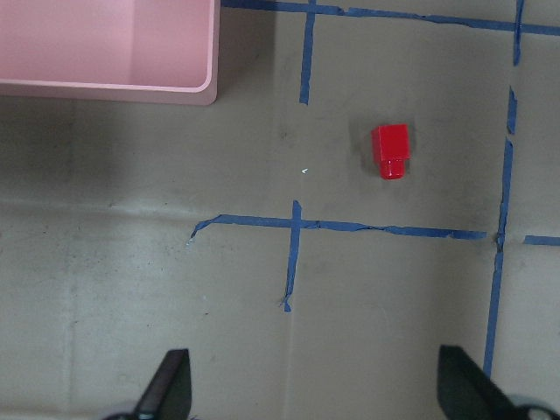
How far sideways must you move the gripper to be aligned with the red block located at (391, 149)?
10.2cm to the right
If the end effector travels 20cm straight along where it's pointed, does it stop short of the red block located at (391, 149)?
Yes
